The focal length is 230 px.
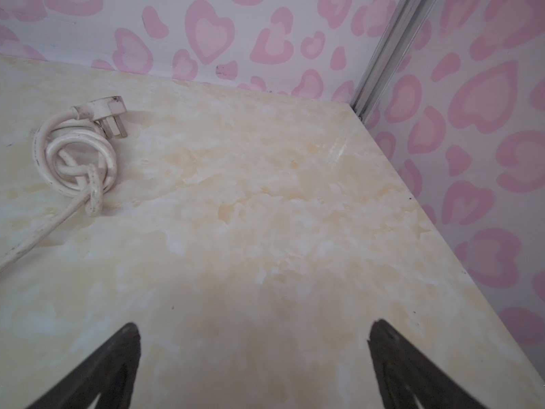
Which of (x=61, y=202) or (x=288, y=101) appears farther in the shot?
(x=288, y=101)

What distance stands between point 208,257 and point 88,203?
3.98 inches

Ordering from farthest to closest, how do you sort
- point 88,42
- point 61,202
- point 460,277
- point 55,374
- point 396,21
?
point 396,21, point 88,42, point 460,277, point 61,202, point 55,374

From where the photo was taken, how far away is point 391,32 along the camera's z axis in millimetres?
385

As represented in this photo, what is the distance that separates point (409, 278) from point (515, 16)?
0.293 metres

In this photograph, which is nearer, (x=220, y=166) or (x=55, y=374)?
(x=55, y=374)

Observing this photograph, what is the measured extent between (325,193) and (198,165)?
0.146m

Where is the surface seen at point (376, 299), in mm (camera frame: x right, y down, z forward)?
(86, 75, 200)

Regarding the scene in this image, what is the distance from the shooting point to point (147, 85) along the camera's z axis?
1.026 ft

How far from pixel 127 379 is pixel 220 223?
0.435 ft

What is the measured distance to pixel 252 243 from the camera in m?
0.200

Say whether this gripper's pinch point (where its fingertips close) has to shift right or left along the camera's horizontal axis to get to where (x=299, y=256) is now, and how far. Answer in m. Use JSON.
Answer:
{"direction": "right", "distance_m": 0.031}

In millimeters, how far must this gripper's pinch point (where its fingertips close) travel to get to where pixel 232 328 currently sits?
71

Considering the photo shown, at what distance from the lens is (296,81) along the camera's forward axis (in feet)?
1.394

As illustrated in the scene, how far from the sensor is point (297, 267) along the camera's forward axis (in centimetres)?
19.8

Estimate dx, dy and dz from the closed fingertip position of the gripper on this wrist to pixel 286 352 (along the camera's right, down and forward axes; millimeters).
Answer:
(18, 43, 62)

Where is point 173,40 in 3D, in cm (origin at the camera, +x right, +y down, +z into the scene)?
(-15.3, -23.4, 34.0)

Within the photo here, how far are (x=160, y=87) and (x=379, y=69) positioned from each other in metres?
0.360

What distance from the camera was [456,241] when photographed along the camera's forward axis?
319mm

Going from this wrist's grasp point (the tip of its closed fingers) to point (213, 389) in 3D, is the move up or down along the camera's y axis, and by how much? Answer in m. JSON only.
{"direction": "down", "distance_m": 0.052}

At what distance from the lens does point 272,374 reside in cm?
14.6

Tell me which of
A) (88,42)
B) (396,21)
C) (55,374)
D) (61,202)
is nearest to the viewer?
(55,374)

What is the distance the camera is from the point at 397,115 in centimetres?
41.1

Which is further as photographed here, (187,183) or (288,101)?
(288,101)

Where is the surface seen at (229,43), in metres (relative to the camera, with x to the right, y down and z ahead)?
(-0.069, -0.238, 0.359)

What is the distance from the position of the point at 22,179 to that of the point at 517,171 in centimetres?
48.3

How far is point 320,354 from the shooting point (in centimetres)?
16.1
